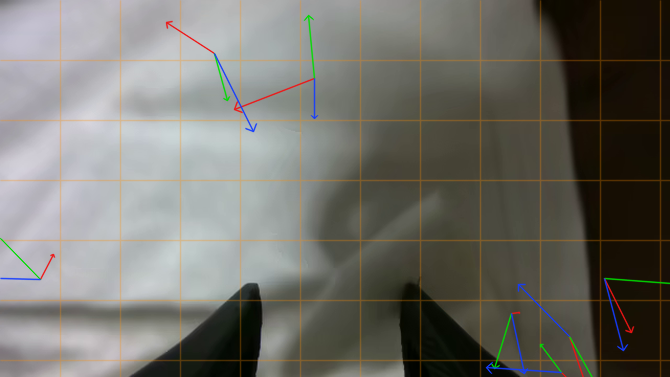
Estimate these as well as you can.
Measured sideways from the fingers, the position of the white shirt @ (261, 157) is 0.028 metres to the left.
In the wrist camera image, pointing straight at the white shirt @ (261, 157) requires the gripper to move up.
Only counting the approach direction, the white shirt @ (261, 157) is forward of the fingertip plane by 0.056 metres.
